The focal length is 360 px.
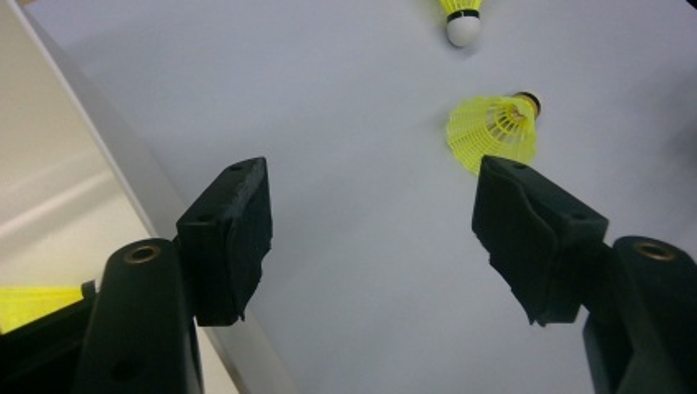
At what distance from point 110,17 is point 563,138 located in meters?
0.378

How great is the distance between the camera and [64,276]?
0.218m

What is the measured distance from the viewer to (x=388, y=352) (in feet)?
0.762

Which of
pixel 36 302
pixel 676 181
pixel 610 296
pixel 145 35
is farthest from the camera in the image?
pixel 676 181

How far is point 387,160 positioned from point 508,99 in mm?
94

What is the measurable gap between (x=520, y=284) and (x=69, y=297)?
249 mm

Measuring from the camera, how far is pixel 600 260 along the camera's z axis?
72 millimetres

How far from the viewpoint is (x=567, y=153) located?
29.5 centimetres

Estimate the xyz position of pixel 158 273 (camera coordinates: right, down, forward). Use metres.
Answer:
(-0.035, 0.014, 0.066)

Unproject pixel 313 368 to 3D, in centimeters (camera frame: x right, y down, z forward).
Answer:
(-2.2, 10.8, 22.4)

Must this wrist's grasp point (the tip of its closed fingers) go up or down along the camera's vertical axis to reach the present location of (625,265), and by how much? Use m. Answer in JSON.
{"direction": "down", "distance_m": 0.017}

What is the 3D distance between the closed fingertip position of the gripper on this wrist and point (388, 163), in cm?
16.7

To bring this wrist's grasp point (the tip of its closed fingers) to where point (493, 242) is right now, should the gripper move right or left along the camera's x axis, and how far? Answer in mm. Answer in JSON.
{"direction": "right", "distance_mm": 35}

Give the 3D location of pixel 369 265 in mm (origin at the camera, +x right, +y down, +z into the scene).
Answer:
(14, 47, 247)

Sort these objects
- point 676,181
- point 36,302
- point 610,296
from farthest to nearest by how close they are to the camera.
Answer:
point 676,181
point 36,302
point 610,296

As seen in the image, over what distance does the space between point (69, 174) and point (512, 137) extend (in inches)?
12.49

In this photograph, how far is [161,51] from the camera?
273 mm

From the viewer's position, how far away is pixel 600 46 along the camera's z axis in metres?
0.333

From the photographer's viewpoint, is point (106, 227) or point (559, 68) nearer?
point (106, 227)

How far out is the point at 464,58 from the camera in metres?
0.309

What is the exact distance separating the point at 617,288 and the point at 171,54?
30.7cm

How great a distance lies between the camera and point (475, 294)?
0.822 ft

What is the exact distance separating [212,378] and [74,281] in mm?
105

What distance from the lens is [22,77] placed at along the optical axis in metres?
0.181

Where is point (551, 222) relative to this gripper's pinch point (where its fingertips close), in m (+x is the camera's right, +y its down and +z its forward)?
(0.039, 0.010, -0.032)
